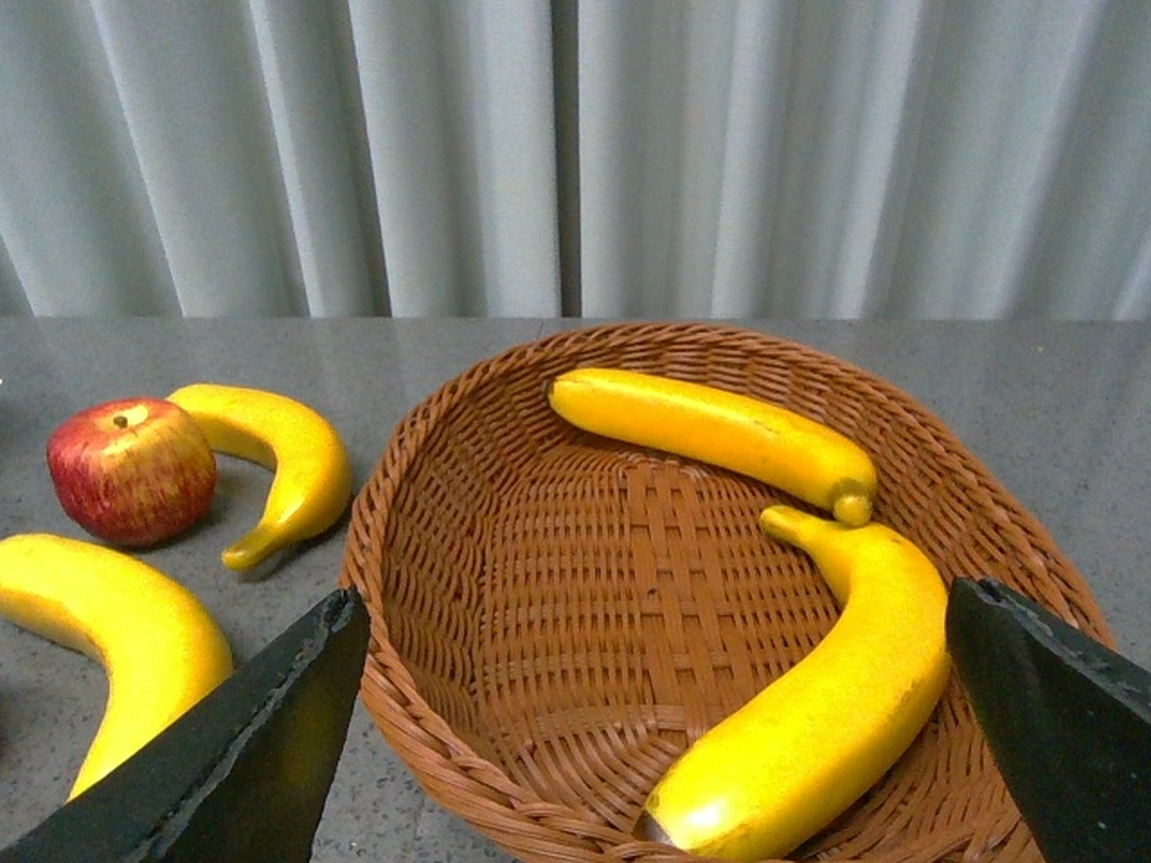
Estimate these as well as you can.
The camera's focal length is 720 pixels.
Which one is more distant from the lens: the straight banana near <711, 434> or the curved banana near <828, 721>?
straight banana
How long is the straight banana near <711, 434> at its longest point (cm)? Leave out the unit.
17.6
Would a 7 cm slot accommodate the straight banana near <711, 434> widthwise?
Yes.
